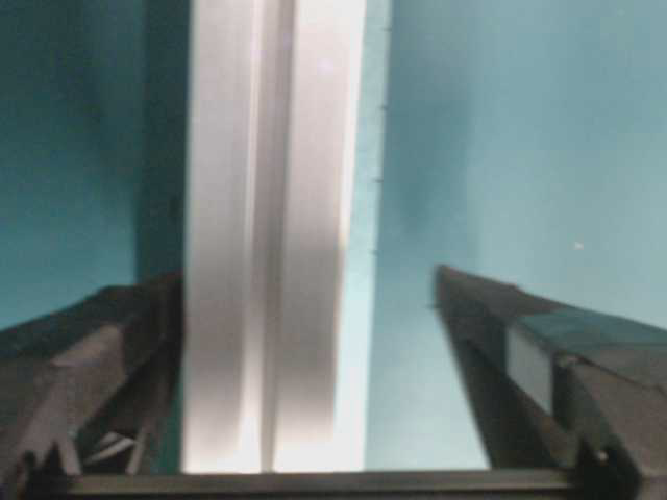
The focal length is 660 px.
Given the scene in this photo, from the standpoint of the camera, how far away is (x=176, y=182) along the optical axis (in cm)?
17.9

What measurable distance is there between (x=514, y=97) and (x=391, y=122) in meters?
0.04

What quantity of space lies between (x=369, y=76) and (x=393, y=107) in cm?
1.1

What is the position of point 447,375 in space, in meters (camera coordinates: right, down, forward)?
(0.036, 0.037, 0.189)

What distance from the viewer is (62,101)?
6.91 inches

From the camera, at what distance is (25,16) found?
0.564ft

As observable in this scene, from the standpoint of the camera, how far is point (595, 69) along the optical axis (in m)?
0.18

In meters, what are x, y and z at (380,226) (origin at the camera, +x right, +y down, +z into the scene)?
(0.016, -0.005, 0.182)

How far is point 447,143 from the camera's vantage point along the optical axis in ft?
0.59

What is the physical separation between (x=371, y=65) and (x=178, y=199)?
0.06m

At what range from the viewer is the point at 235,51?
122 millimetres

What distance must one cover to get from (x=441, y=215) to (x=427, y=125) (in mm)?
25

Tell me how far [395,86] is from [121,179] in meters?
0.08

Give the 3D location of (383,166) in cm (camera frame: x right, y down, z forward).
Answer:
(1.7, -2.1, 17.9)

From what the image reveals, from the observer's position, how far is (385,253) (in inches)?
7.21

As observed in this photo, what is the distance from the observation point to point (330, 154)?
12.5cm

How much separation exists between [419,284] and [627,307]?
0.197ft

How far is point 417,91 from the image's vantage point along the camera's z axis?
0.18m
